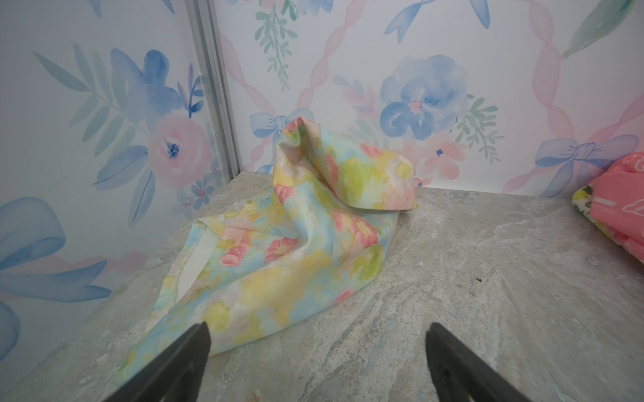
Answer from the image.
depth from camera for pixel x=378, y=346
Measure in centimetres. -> 20.5 centimetres
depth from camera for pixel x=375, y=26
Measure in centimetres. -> 37.8 centimetres
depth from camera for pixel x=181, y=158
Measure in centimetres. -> 40.9 centimetres
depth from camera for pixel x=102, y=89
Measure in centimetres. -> 27.4 centimetres
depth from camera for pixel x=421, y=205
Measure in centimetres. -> 39.6 centimetres
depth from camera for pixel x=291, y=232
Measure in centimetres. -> 31.7 centimetres
